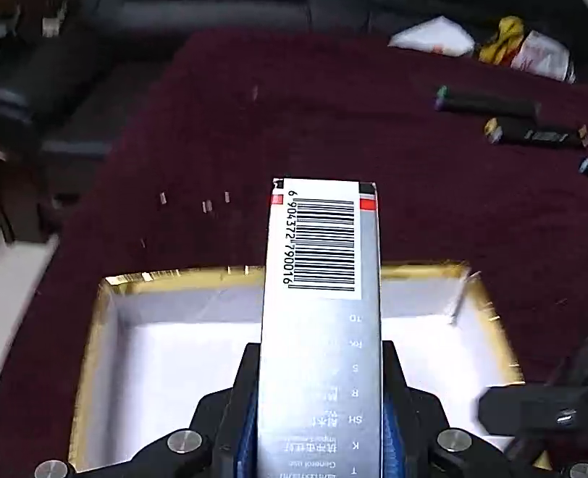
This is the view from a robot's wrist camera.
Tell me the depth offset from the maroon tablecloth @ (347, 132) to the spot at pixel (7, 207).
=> How much farther the spot at pixel (7, 207) is than the maroon tablecloth @ (347, 132) from the camera: 73.0 cm.
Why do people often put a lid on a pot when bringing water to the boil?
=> A lid traps heat and steam, so the water boils faster.
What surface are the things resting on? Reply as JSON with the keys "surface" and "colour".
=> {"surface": "cloth", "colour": "dark maroon"}
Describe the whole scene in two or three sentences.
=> A black gripper holds a long, narrow silver-grey carton upright above an open white box with a gold-coloured rim. Behind it, a few dark pen-like objects and some white and yellow items lie further back. The background is dark and blurry.
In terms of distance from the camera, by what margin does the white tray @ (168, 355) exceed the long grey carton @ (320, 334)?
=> Along the optical axis, the white tray @ (168, 355) is offset behind the long grey carton @ (320, 334) by 15.2 cm.
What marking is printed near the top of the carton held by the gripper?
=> It has a black-and-white barcode with a row of digits beside it.
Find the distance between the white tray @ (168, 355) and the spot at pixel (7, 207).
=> As the crow flies, the white tray @ (168, 355) to the spot at pixel (7, 207) is 122.0 cm.
